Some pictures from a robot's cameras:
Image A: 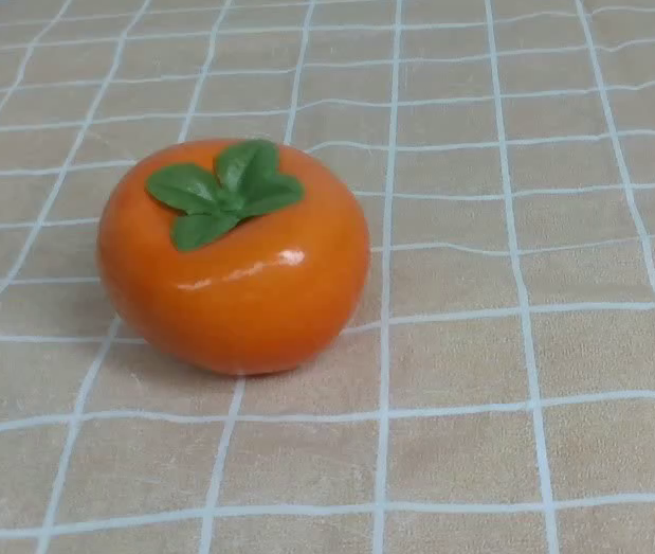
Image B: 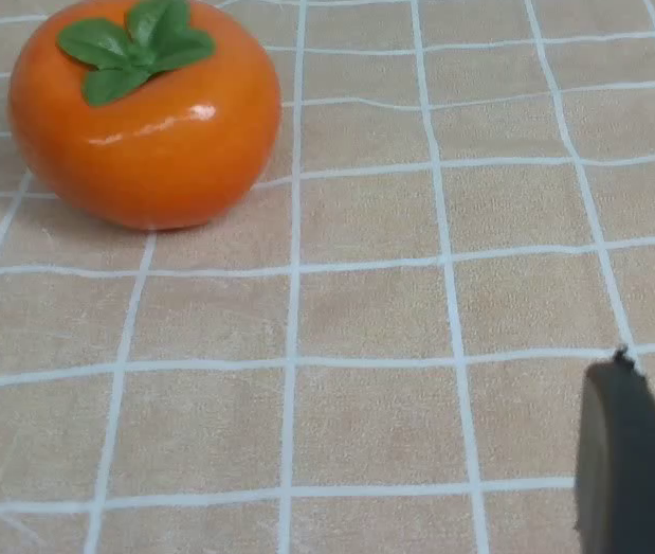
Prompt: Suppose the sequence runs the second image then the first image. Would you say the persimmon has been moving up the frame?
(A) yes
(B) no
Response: (B)

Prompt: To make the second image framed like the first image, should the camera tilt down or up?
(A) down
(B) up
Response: (B)

